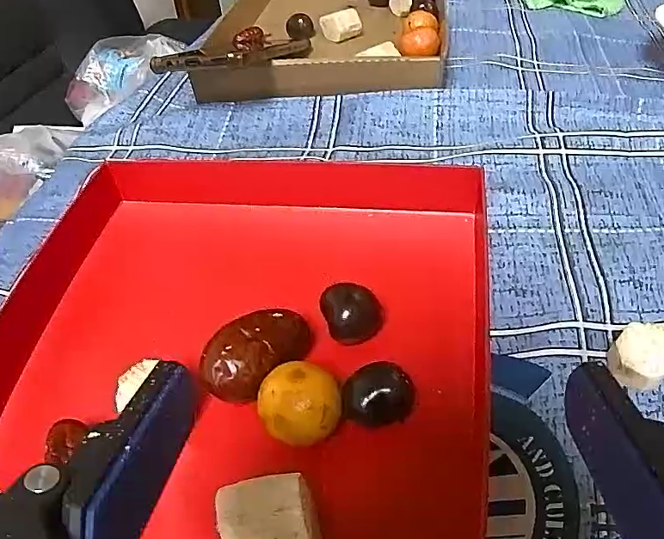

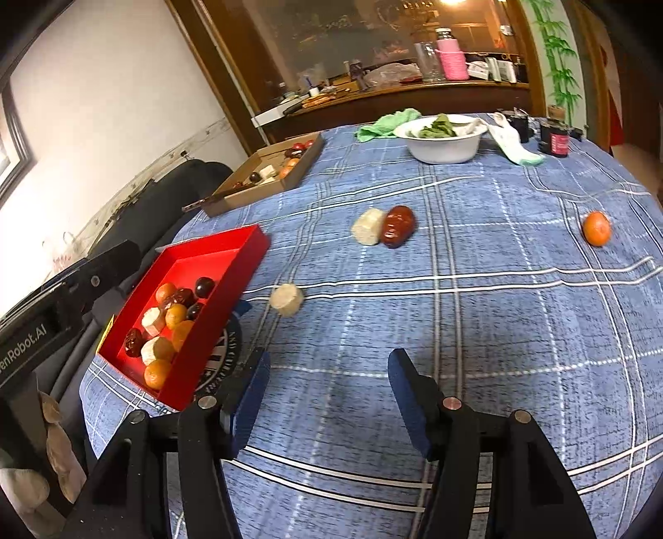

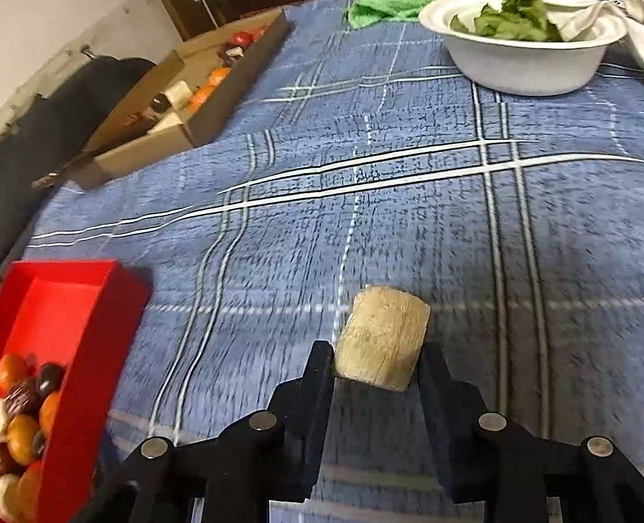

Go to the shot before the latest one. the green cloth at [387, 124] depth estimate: 486mm
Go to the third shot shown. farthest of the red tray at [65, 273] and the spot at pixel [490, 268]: The red tray at [65, 273]
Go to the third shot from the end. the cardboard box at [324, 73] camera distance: 373mm
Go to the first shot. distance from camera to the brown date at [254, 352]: 214mm
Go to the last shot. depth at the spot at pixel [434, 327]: 138mm
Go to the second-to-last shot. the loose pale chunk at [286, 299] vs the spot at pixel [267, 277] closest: The loose pale chunk at [286, 299]
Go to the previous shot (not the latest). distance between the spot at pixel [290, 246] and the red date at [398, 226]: 138mm
